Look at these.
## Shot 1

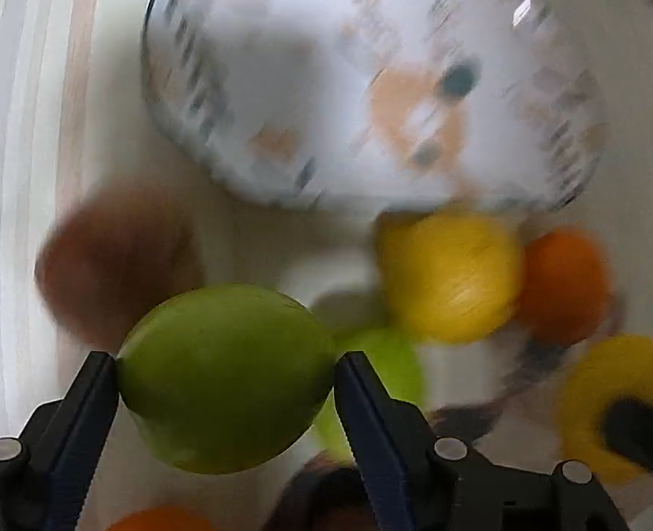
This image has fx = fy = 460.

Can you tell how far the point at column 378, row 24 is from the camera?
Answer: Estimated at 0.238 m.
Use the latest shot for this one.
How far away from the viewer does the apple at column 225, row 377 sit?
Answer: 0.099 m from the camera.
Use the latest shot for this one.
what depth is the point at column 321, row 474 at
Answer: Approximately 0.214 m.
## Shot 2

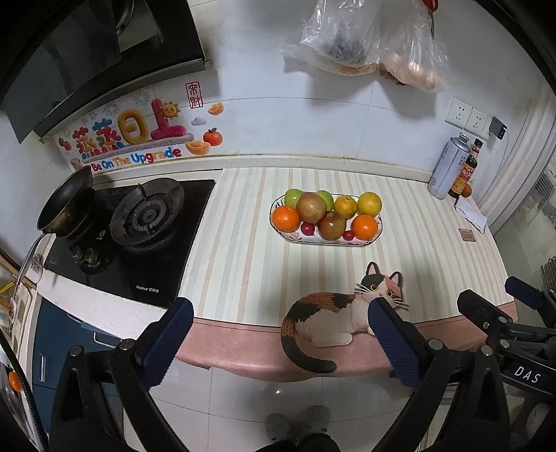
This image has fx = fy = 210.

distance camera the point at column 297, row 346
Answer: The depth is 0.358 m.
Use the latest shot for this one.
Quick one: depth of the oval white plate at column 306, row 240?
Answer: It's roughly 0.477 m from the lens.
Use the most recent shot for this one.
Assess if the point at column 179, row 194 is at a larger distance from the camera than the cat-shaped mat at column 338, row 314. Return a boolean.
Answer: true
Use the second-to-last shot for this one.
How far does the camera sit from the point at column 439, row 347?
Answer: Its depth is about 0.238 m.
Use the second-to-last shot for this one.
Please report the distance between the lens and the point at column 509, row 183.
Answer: About 0.242 m from the camera.
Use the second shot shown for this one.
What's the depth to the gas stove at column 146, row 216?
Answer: Estimated at 0.525 m.
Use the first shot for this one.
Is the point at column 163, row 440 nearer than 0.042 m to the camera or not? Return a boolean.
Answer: false
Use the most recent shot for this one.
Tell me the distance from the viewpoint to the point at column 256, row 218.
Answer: Its depth is about 0.534 m.
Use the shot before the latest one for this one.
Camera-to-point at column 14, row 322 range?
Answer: The depth is 0.176 m.
